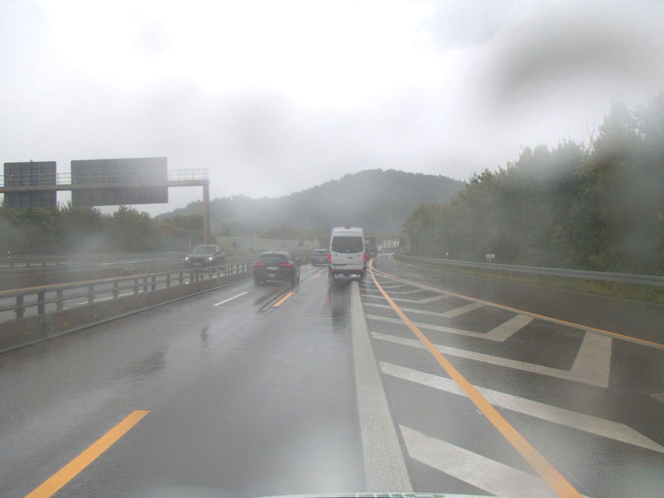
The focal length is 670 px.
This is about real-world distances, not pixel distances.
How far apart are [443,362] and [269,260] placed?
19.4 metres

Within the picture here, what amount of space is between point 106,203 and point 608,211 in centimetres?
4885

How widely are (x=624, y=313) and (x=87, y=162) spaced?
54.8m

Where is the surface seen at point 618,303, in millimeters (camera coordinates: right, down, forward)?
(10903, 1958, 25108)

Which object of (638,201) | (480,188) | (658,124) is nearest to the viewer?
(658,124)

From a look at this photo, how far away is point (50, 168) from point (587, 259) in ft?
170

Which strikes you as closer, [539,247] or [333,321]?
[333,321]

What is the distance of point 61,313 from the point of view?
40.2 feet

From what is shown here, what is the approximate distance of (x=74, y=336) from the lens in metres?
12.1

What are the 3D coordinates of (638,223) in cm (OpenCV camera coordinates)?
(1435, -116, 3093)

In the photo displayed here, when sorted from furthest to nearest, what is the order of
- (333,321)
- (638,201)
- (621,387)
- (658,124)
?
(333,321) > (638,201) > (658,124) > (621,387)

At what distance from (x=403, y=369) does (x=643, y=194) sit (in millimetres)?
25471

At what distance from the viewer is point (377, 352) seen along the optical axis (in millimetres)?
10206

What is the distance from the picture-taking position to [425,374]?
823 centimetres

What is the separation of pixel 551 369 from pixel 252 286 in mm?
20053

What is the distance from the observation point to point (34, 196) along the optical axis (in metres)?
65.6

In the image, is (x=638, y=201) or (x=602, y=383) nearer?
(x=602, y=383)

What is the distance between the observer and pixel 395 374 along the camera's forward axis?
332 inches

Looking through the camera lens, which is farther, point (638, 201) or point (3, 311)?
point (638, 201)

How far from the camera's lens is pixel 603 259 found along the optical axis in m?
32.2

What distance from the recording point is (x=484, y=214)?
54831mm

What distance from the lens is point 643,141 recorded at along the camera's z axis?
29380mm

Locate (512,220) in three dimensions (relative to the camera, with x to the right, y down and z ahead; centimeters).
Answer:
(1241, -185, 4563)
